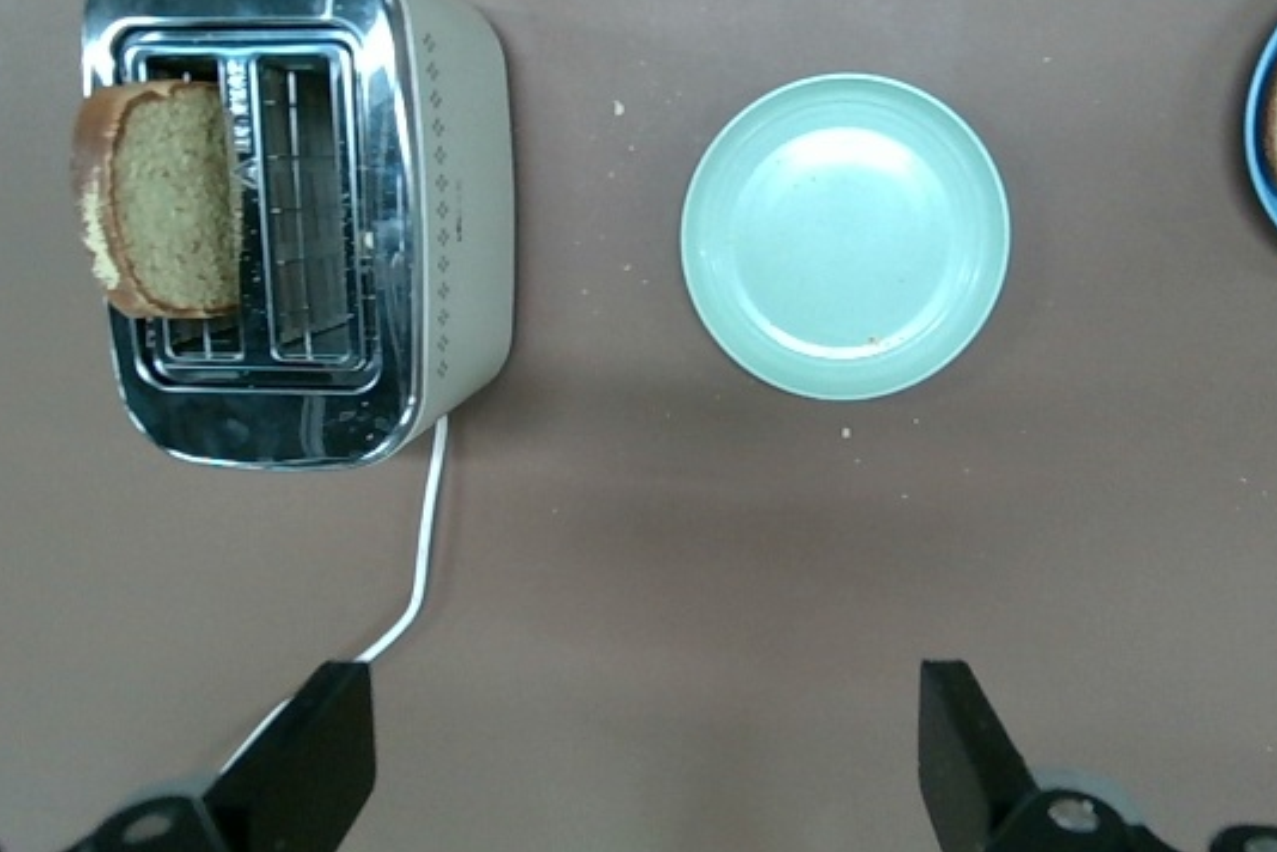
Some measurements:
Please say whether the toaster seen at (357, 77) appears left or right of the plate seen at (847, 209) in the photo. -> Left
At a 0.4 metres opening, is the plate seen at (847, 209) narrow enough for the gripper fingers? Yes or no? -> Yes
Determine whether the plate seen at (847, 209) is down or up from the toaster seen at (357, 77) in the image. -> Down
